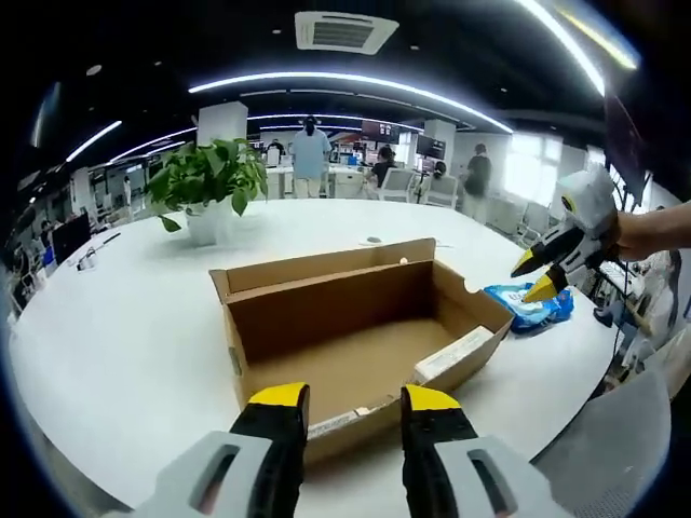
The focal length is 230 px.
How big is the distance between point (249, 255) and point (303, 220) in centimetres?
29.5

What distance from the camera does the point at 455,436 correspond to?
0.06 m

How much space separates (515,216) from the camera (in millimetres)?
3214

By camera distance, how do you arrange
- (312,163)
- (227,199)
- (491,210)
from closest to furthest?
(227,199) → (312,163) → (491,210)

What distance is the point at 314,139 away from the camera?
228.0 centimetres

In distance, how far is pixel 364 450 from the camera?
172 millimetres

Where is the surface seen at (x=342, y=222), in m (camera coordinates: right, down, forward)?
(-0.044, -0.193, 0.743)

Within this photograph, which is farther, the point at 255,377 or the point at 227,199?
the point at 227,199

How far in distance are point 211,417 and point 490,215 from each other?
179.26 inches

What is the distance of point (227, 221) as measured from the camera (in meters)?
0.54

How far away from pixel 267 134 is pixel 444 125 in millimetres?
4591

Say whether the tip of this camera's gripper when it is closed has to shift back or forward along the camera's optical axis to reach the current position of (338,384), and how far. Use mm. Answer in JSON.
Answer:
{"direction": "forward", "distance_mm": 111}

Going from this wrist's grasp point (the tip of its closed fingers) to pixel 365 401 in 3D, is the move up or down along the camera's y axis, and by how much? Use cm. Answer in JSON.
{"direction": "down", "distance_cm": 7.9}

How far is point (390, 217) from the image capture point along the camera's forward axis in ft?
2.83

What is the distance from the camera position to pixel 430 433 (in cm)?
6.6

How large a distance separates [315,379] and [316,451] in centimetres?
10.3

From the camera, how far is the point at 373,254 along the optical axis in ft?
1.51

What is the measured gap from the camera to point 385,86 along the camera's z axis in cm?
320.8

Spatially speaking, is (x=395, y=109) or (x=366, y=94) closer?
(x=366, y=94)

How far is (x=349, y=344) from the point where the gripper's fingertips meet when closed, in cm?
16.9

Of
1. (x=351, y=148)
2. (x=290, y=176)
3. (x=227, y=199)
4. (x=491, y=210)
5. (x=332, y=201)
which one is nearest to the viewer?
(x=227, y=199)

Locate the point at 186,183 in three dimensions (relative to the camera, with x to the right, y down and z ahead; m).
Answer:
(-0.392, -0.224, 0.381)

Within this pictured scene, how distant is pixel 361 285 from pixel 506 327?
188 millimetres

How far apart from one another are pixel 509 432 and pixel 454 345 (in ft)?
0.46

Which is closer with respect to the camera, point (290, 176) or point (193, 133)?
point (290, 176)

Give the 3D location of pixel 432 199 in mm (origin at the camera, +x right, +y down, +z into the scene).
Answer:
(1078, -1149, 2936)

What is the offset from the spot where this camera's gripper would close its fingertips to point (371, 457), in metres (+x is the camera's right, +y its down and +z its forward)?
(0.018, 0.115, 0.042)
